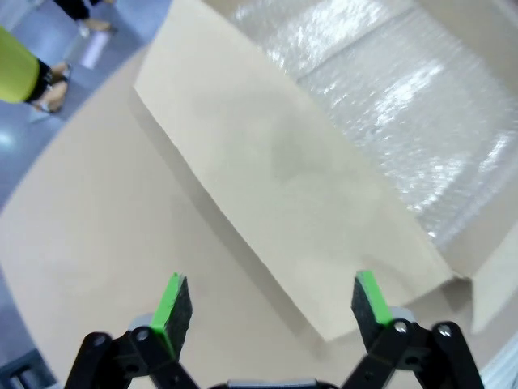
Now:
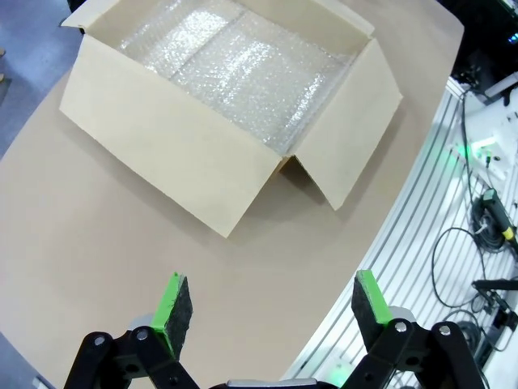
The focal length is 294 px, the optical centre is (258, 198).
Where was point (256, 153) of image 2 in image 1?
[420, 262]
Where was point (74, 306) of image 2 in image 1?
hidden
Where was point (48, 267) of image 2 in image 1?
[83, 285]
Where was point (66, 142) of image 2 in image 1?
[137, 133]
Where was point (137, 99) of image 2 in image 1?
[244, 105]
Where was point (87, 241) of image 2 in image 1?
[137, 277]
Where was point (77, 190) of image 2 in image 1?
[137, 204]
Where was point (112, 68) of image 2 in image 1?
[214, 45]
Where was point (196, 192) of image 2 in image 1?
[304, 278]
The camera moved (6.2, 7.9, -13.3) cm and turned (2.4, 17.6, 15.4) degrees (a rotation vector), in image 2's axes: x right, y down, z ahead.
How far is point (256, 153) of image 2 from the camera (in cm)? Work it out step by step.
In image 1: (420, 262)
Lens distortion: too large to triangulate
Depth by eye: about 33.2 cm
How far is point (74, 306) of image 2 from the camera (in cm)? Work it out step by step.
In image 1: hidden, so can't triangulate
Depth by eye: about 35.8 cm
